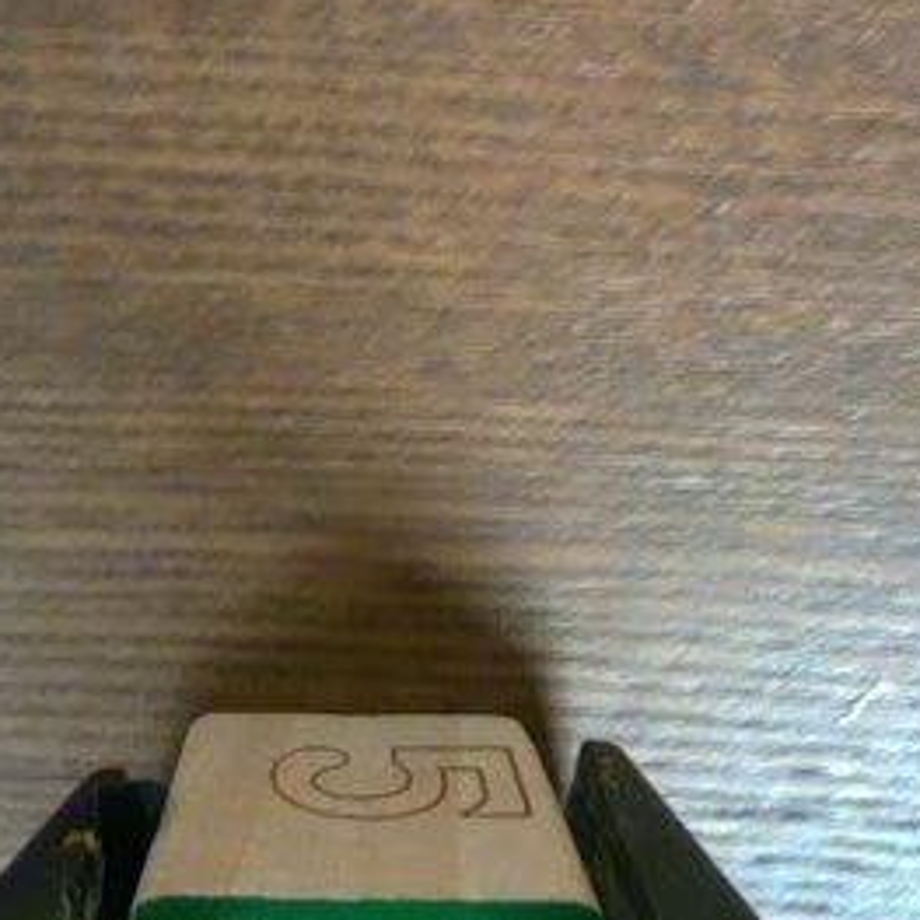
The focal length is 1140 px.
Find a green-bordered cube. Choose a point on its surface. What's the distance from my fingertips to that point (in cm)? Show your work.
Where the fingertips would meet: pixel (316, 830), depth ≈ 9.5 cm
Green-bordered cube: pixel (369, 918), depth ≈ 7.0 cm
Ahead = object depth − fingertip depth = 7.0 − 9.5 = -2.5 cm
Right of the fingertips ≈ 0.4 cm
Down from the fingertips ≈ -0.3 cm
Distance = √(ahead² + right² + down²) = √((-2.5)² + 0.4² + (-0.3)²) = 2.5 cm
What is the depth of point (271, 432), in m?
0.10
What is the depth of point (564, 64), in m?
0.10
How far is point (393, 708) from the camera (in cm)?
10.3
